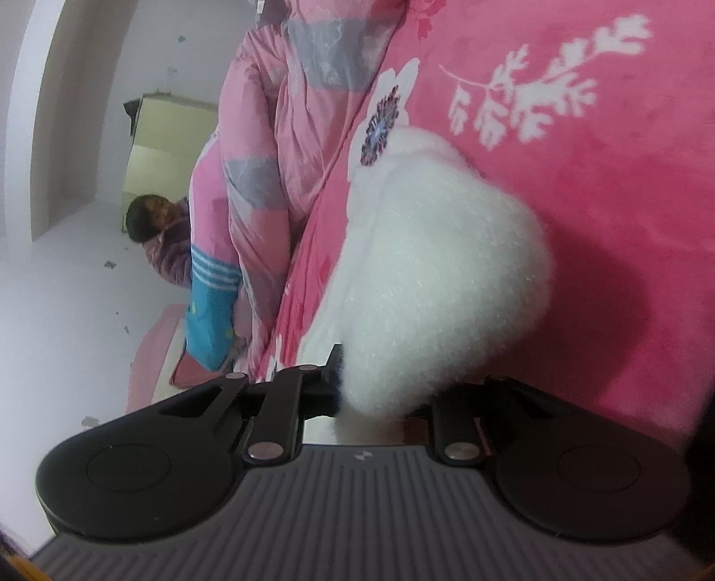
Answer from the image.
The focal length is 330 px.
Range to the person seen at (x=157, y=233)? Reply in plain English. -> In camera coordinates, the person seen at (x=157, y=233) has a depth of 1.090 meters.
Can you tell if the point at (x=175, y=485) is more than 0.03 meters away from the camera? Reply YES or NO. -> YES
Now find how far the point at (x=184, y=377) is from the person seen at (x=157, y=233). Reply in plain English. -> A straight line from the person seen at (x=157, y=233) to the point at (x=184, y=377) would be 0.628 meters long.
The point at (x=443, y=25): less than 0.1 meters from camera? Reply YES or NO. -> NO
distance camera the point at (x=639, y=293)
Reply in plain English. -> The photo places the point at (x=639, y=293) at a depth of 0.083 meters.
